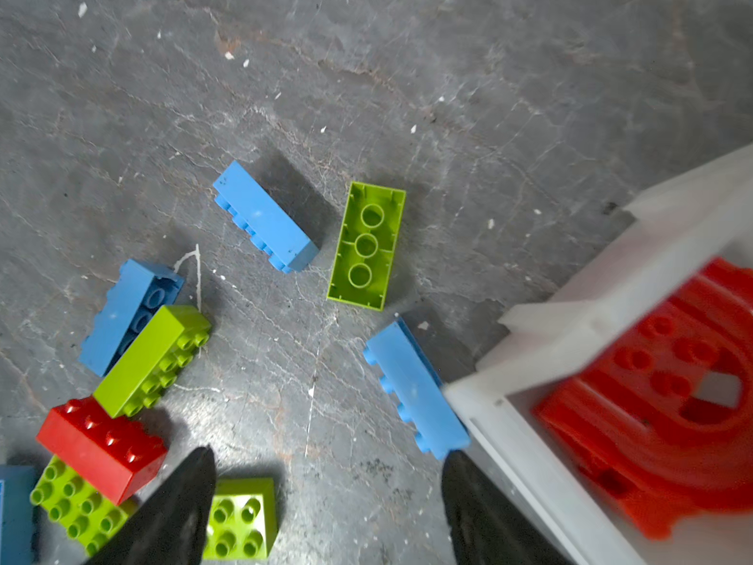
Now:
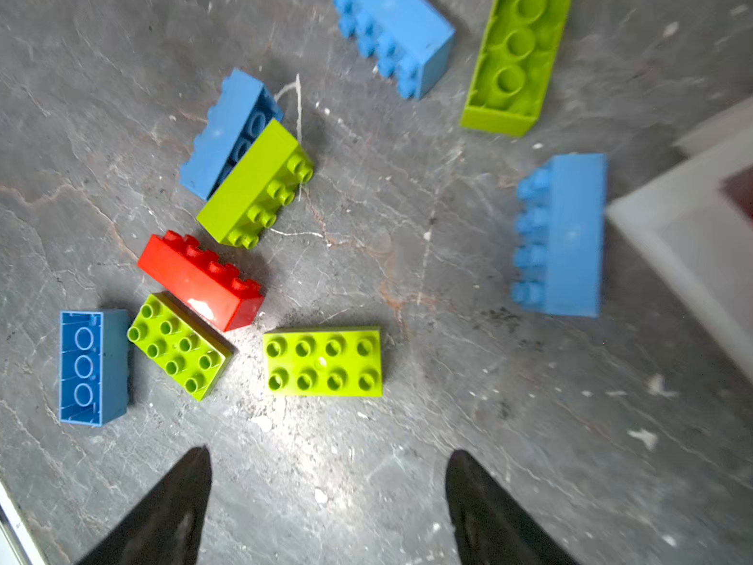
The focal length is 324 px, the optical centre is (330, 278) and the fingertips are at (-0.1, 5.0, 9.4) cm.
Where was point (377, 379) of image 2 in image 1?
[261, 543]
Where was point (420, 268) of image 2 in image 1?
[306, 422]
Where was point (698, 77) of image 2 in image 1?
[514, 263]
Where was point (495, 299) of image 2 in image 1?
[370, 451]
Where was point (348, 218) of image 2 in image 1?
[242, 375]
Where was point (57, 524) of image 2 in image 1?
out of view
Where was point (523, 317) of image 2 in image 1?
[394, 468]
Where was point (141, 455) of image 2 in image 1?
out of view
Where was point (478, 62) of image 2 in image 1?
[335, 259]
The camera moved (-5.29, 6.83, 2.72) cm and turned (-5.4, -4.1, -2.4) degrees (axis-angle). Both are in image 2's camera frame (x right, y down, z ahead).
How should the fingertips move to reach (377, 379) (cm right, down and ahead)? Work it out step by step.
In image 1: (261, 543)
Lens distortion: small, but non-square pixels can throw off triangulation
Depth by eye ≈ 16.4 cm
Right of the camera ≈ 2.4 cm
Down from the camera ≈ 4.8 cm
Offset = (right, down, depth) − fingertips = (2.4, 4.8, 16.4) − (-0.1, 5.0, 9.4) = (2.5, -0.2, 7.0) cm
Would the fingertips close on that exact spot? no
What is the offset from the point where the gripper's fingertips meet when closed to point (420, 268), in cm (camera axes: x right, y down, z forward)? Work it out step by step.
In image 1: (306, 422)
Lens distortion: small, but non-square pixels can throw off triangulation
Depth by eye ≈ 17.8 cm
Right of the camera = (x − centre x) × depth / focal length = (420 − 330) × 17.8 / 324 = 4.9 cm
Down from the camera = (y − centre y) × depth / focal length = (268 − 278) × 17.8 / 324 = -0.5 cm
Offset = (right, down, depth) − fingertips = (4.9, -0.5, 17.8) − (-0.1, 5.0, 9.4) = (5.0, -5.5, 8.4) cm
Would the fingertips close on that exact spot? no
